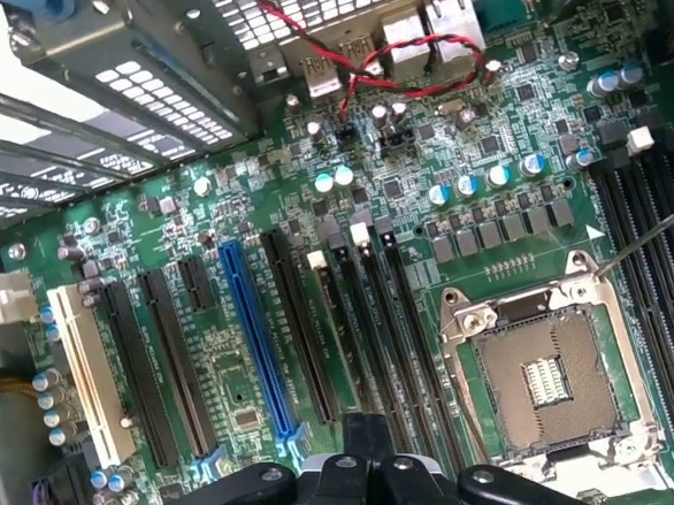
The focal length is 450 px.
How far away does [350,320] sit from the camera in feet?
0.672

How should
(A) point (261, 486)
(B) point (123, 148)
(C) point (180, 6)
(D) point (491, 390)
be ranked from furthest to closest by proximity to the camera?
(D) point (491, 390), (B) point (123, 148), (C) point (180, 6), (A) point (261, 486)

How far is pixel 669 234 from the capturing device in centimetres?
19.1

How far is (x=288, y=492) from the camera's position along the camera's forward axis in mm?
90

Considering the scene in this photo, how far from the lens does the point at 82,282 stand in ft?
0.685

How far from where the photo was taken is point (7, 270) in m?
0.222

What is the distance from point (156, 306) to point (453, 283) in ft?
0.442

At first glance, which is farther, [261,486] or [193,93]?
[193,93]

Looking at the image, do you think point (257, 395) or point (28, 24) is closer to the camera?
point (28, 24)

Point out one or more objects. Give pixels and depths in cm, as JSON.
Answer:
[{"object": "CPU socket", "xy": [548, 372], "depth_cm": 20.0}]

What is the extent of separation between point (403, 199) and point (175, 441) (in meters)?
0.157

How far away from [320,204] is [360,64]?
0.202 feet

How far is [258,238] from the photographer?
8.30 inches

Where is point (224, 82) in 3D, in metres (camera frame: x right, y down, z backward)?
(-0.043, -0.065, -0.172)

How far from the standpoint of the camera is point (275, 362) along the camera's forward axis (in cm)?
20.6

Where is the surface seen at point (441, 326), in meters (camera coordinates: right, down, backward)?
(0.046, 0.033, -0.203)

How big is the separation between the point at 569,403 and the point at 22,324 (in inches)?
10.32

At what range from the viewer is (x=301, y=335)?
201mm
